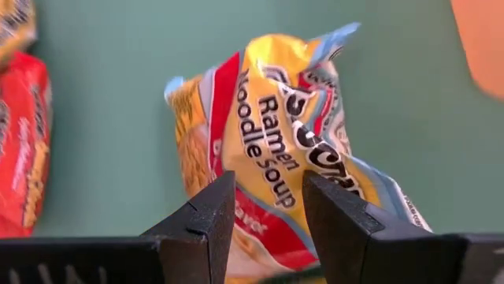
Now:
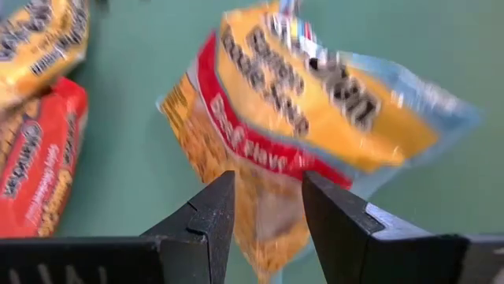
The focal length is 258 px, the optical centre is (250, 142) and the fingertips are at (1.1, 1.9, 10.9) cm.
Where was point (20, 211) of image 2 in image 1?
[6, 184]
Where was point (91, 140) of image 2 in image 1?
[61, 110]
